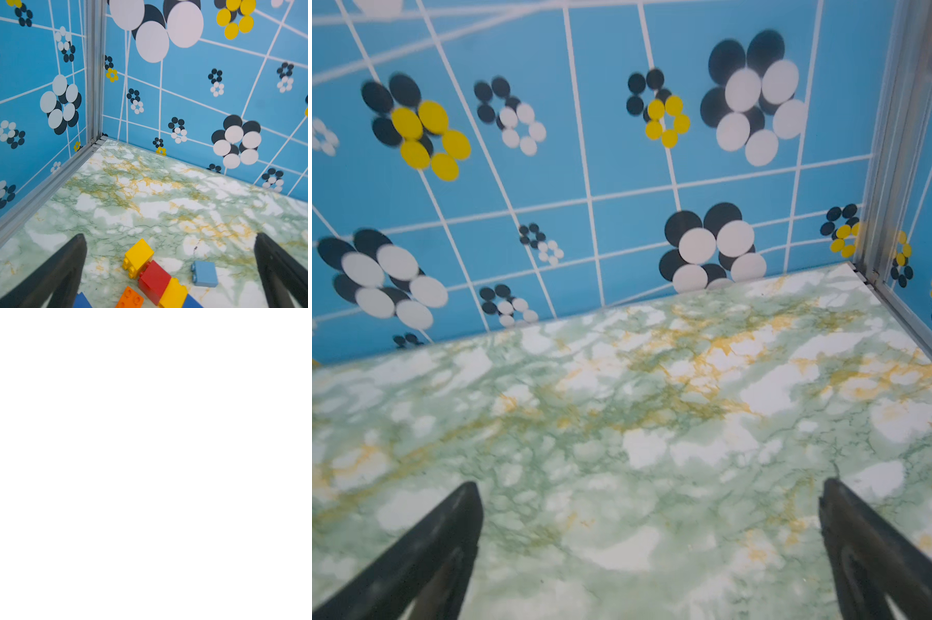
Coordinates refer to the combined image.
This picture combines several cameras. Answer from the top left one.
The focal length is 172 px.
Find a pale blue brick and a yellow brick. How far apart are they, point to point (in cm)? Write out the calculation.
Pale blue brick: at (205, 273), depth ~ 30.1 cm
Yellow brick: at (139, 256), depth ~ 28.5 cm
Gap across the image ~ 11.8 cm
Depth gap = 30.1 - 28.5 = 1.6 cm
Distance = sqrt(gap across the image**2 + depth gap**2) = sqrt(11.8**2 + 1.6**2) = 11.9 cm
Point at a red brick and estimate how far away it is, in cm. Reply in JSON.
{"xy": [154, 277], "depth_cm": 26.6}
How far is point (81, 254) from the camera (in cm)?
9.3
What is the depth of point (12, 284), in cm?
24.8
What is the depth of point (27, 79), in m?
0.329
